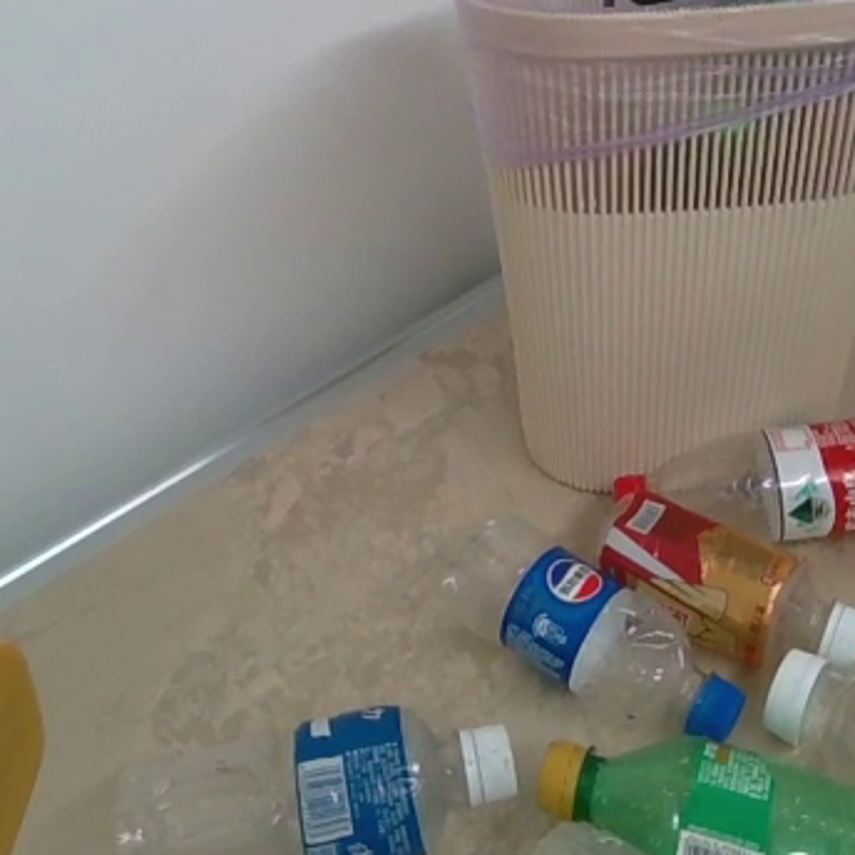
Q: Is the green bottle at (789, 846) neither right of the centre nor in the exact middle of the photo?
A. yes
B. no
A: B
Q: To set a sponge in the opposite half of the image from the green bottle at (789, 846), should the robot put it in the left or right half?
A. right
B. left
A: B
